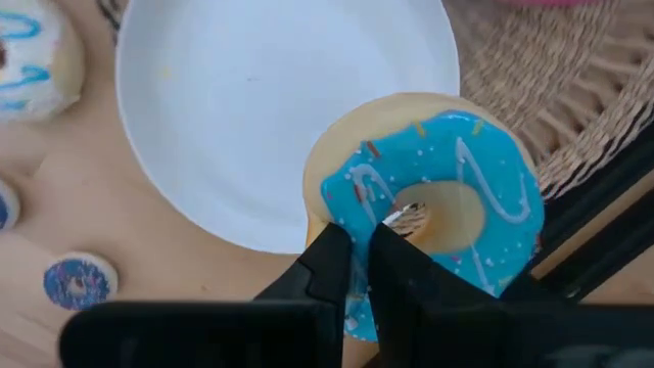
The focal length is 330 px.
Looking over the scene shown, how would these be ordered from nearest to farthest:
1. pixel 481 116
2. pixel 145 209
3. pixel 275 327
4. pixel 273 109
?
pixel 275 327 < pixel 481 116 < pixel 273 109 < pixel 145 209

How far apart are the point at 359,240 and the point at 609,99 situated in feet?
0.76

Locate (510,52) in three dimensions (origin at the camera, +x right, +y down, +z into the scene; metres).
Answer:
(0.118, -0.084, 0.210)

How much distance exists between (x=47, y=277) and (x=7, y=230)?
46 mm

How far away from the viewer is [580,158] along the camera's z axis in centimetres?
23.2

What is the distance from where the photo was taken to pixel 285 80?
0.671 feet

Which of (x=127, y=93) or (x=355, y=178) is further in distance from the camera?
(x=127, y=93)

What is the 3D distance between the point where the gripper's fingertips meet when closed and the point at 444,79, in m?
0.13

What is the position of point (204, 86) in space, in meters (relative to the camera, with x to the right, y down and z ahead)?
(-0.076, -0.060, 0.203)

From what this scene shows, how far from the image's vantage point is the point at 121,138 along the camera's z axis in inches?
8.79

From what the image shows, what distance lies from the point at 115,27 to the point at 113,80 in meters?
0.03

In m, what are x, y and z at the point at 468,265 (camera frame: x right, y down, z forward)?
(0.046, 0.027, 0.106)

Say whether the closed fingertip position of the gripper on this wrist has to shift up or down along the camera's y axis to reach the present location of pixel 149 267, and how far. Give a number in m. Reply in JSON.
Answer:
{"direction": "down", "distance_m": 0.048}

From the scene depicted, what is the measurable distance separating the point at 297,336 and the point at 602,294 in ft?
1.07

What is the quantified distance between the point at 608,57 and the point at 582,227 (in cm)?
12.0

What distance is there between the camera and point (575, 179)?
23.6 centimetres

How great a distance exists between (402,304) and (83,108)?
242mm

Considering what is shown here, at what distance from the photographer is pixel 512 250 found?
0.10 meters

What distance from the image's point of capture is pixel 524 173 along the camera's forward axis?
0.10 m

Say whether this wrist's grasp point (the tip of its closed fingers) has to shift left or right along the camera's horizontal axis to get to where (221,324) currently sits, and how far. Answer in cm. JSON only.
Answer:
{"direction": "left", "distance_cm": 2.1}

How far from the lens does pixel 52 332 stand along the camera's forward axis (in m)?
0.27

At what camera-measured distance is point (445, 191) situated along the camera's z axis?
0.10 metres

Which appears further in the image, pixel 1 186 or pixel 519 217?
pixel 1 186

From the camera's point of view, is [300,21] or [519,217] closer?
[519,217]

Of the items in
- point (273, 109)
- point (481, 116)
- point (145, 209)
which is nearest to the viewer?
point (481, 116)

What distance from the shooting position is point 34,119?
0.636ft

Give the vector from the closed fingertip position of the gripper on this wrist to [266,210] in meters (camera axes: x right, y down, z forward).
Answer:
(-0.051, -0.001, 0.107)
